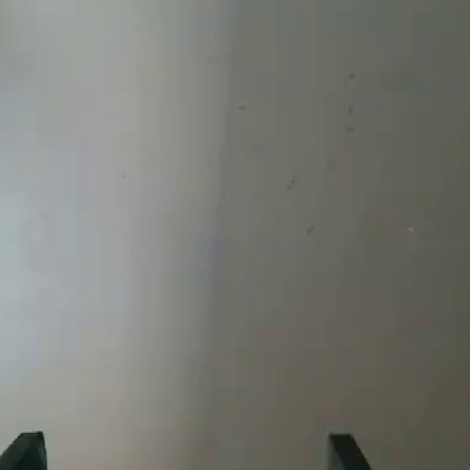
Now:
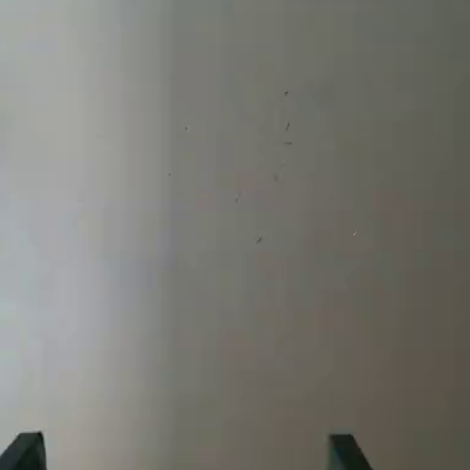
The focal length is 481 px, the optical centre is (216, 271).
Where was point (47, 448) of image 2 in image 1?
[75, 425]
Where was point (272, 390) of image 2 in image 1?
[308, 385]
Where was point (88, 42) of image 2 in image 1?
[144, 10]
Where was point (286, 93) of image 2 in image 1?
[350, 78]
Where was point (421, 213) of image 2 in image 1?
out of view
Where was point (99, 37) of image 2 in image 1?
[156, 6]
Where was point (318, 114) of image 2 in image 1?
[382, 103]
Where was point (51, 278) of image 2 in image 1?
[89, 257]
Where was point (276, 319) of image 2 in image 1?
[318, 314]
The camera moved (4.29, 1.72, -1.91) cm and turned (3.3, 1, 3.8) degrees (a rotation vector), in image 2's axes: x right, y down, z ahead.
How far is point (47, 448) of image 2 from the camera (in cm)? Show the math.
Match in image 1: (75, 425)
Lens distortion: small
With the camera's turn undone = (75, 425) rotated by (-3.3, -1, -3.8) degrees = (75, 467)
Parallax in x = 75 - 47 = 28 px
Pixels from centre = 75 - 216 = -141 px
Depth = (focal length * move right - pixels from centre * move ahead) / parallax = (481 * 4.29 - (-141) * (-1.91)) / 28 = (2063.49 - 269.31) / 28 = 1794.18 / 28 = 64.1 cm
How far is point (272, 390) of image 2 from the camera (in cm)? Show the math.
Match in image 1: (308, 385)
Lens distortion: small
With the camera's turn undone = (308, 385) rotated by (-3.3, -1, -3.8) degrees = (309, 408)
Parallax in x = 309 - 272 = 37 px
Pixels from centre = 309 - 216 = 93 px
Depth = (focal length * move right - pixels from centre * move ahead) / parallax = (481 * 4.29 - 93 * (-1.91)) / 37 = (2063.49 - (-177.63)) / 37 = 2241.12 / 37 = 60.6 cm
